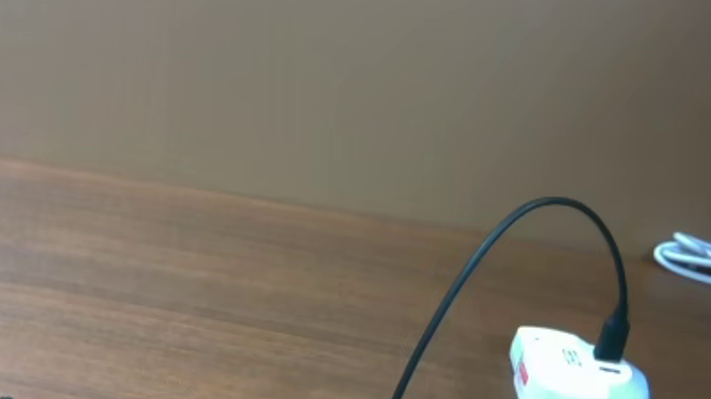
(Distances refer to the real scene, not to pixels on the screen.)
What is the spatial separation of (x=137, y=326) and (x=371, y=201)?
0.305 m

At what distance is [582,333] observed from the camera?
0.482 metres

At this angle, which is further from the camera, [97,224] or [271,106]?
[271,106]

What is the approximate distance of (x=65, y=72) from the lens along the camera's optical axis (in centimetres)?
58.5

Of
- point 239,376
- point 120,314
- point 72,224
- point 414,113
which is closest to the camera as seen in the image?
point 239,376

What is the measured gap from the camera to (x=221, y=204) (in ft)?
1.944

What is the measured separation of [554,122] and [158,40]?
1.311 ft

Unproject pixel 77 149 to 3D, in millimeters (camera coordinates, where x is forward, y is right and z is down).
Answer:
(617, -306, -55)

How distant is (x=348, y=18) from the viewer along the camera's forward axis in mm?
558

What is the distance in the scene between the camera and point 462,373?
40.8 cm

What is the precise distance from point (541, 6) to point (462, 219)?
0.724 feet

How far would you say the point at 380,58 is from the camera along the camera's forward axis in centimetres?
57.2

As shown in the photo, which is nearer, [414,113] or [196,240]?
[196,240]

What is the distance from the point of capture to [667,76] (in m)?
0.571

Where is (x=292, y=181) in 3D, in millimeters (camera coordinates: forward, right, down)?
(623, -69, -19)

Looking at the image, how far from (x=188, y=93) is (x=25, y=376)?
0.339m

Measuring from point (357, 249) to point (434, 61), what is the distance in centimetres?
19.5

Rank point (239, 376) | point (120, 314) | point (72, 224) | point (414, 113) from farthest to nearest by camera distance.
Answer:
point (414, 113) > point (72, 224) > point (120, 314) > point (239, 376)

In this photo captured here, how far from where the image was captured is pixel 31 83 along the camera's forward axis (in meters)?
0.590

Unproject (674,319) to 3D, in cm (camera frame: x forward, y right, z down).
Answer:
(53.1, 27.9, 10.6)

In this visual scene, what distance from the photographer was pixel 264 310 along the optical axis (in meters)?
0.437

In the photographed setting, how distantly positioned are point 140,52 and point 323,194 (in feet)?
0.777

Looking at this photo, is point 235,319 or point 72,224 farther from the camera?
point 72,224
